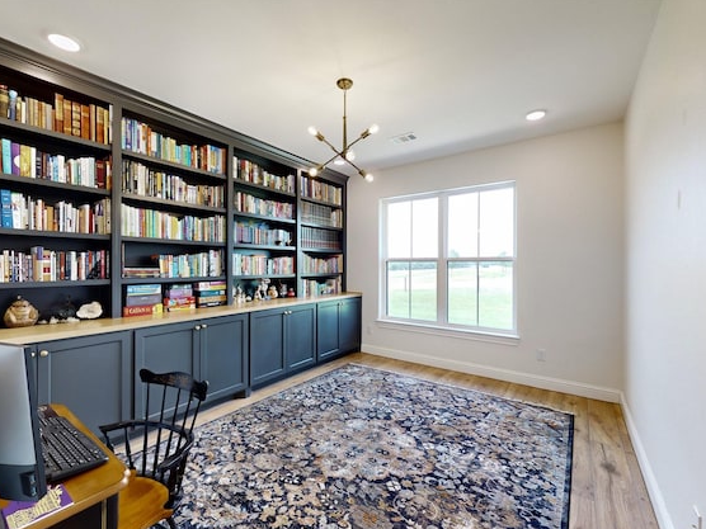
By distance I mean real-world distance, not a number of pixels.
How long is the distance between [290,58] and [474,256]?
2891 mm

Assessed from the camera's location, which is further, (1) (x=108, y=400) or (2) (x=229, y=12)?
(1) (x=108, y=400)

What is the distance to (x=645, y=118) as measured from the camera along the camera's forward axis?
2144 mm

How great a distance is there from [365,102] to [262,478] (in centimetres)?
279

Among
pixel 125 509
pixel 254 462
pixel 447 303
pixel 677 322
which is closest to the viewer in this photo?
pixel 125 509

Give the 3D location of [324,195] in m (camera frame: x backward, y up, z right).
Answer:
(-4.68, 0.97, -0.40)

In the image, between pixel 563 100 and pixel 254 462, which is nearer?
pixel 254 462

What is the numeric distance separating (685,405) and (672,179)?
3.41 ft

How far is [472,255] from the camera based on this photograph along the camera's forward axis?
4.00 m

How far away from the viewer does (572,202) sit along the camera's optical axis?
334cm

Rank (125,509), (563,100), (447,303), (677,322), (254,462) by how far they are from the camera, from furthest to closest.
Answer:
(447,303) → (563,100) → (254,462) → (677,322) → (125,509)

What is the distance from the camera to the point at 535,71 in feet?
7.57

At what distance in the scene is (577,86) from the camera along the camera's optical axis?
2512 mm

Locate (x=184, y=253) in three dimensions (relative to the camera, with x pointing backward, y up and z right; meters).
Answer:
(-3.33, 0.11, -1.69)

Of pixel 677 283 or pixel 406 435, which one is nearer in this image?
pixel 677 283

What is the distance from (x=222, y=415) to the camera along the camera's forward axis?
2.81 metres

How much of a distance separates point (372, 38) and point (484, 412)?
2.95 metres

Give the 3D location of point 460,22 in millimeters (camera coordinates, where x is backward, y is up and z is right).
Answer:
(-1850, 1352, 598)

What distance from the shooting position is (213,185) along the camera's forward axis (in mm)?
3420

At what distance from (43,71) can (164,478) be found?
2.63 metres

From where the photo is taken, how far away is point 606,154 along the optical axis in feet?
10.3

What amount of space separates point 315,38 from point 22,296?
2672 mm

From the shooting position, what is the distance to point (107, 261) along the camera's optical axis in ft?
8.45
